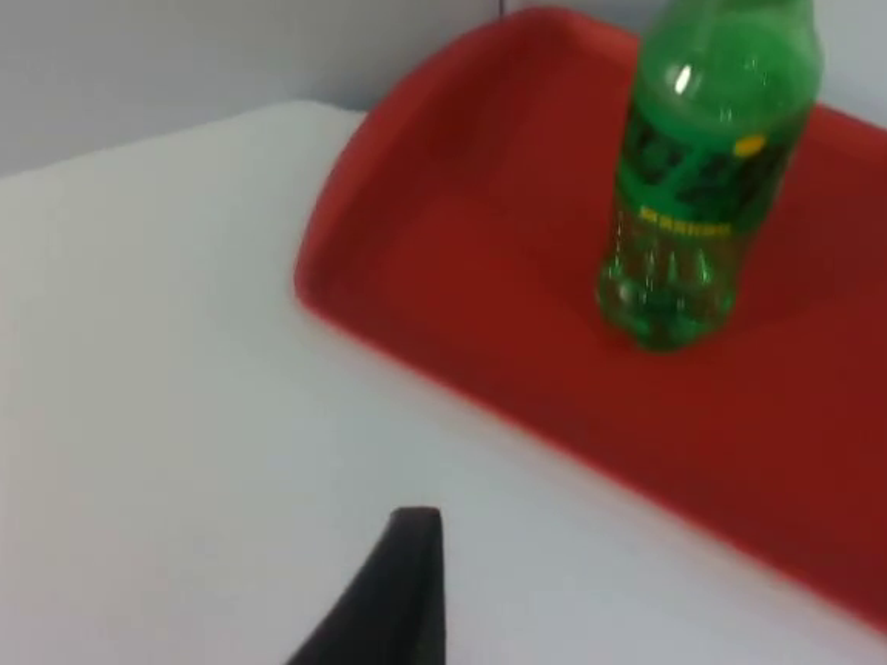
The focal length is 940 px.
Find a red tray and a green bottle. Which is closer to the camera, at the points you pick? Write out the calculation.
Red tray: pixel (798, 434), depth: about 42.9 cm
Green bottle: pixel (730, 59), depth: about 31.4 cm
Compare the depths: 31.4 < 42.9
Closer to the camera: green bottle
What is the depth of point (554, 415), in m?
0.434
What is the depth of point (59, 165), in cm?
52.7
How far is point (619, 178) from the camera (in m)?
0.384
